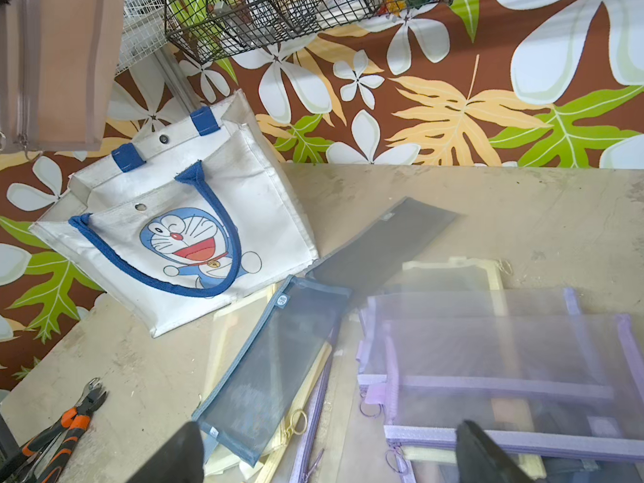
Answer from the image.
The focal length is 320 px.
- distance from the limp pencil pouch seen at (54, 62) to the canvas bag seen at (267, 195): 25.3 centimetres.
- the canvas bag seen at (267, 195) z distance from camera: 45.7 centimetres.
- the limp pencil pouch seen at (54, 62) distance from lens: 33.4 centimetres.
- point-to-point distance the point at (281, 399)–the point at (193, 205): 25.0 centimetres.
- the point at (354, 272) camera depth: 49.4 centimetres.
- camera proximity the point at (193, 205) vs the point at (429, 441): The point at (429, 441).
- the point at (601, 336) depth (from camera): 28.8 centimetres.
- the point at (511, 266) z-depth: 41.3 centimetres.
